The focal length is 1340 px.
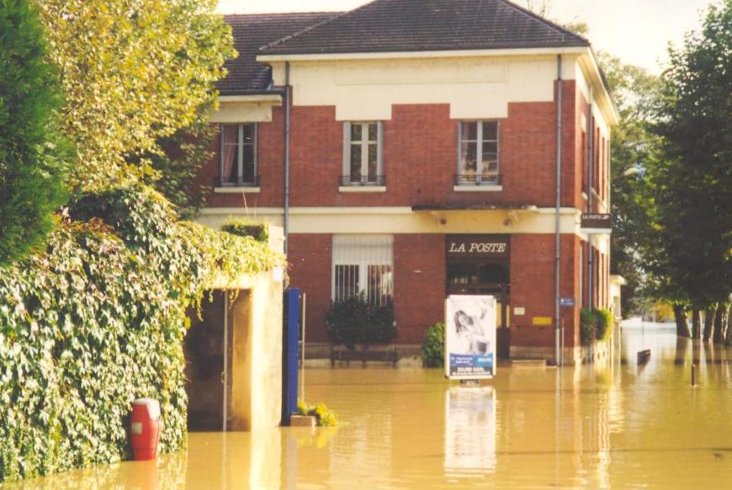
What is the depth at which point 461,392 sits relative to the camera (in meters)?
27.8

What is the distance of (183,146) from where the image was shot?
3856 centimetres

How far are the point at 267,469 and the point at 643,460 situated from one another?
460cm

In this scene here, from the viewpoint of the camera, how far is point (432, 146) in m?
38.3

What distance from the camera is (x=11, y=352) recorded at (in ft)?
41.9

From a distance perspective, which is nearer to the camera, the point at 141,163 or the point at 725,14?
the point at 141,163

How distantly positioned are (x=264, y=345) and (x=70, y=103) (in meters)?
10.0

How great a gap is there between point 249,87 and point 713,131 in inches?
558

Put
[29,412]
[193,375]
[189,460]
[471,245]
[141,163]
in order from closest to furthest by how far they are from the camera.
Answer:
[29,412] → [189,460] → [193,375] → [141,163] → [471,245]

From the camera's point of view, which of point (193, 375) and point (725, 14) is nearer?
point (193, 375)

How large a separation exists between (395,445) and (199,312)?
10.3ft

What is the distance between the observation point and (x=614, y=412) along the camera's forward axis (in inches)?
918

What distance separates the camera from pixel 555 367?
3678 cm

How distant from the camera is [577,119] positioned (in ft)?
125

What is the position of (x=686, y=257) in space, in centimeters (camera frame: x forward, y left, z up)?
(4375, -1048, -40)

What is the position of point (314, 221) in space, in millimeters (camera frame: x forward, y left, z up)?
(38938, 1504, 697)

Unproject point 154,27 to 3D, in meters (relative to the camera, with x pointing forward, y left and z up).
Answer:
(29.44, 4.65, 4.78)

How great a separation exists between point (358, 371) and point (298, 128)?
789 cm

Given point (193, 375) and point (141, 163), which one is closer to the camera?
point (193, 375)

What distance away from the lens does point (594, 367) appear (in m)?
38.4

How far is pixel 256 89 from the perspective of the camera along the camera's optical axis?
130 ft

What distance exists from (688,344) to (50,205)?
55398 millimetres

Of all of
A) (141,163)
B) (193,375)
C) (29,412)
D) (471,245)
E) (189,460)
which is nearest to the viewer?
(29,412)
